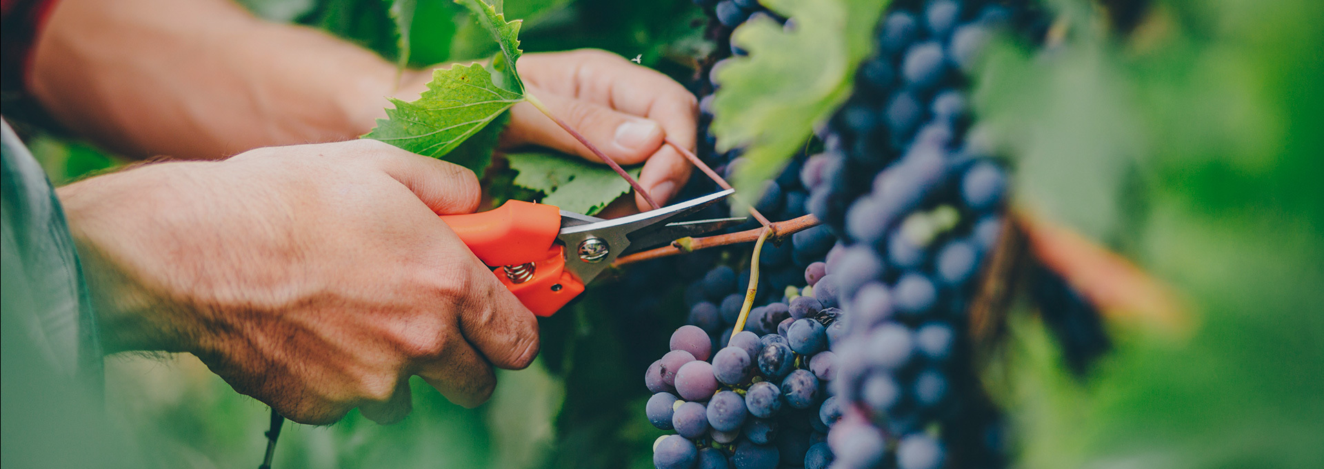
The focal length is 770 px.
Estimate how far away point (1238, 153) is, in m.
0.10
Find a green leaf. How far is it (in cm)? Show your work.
Position in the image: (449, 116)
Edge pixels: (365, 136), (522, 94)
Size in pixels = sqrt((522 - 365)^2 + (136 - 94)^2) = 163 px
True size ≈ 4.5 cm
Depth = focal length * true size / size in pixels = 770 * 4.5 / 163 = 21.3 cm
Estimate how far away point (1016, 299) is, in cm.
11.2
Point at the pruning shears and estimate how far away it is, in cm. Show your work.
Position in the image: (568, 243)
Edge pixels: (478, 256), (743, 218)
Size in pixels = sqrt((743 - 478)^2 + (256 - 218)^2) = 268 px
True size ≈ 7.8 cm
Depth = focal length * true size / size in pixels = 770 * 7.8 / 268 = 22.4 cm
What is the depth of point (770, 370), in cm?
17.3
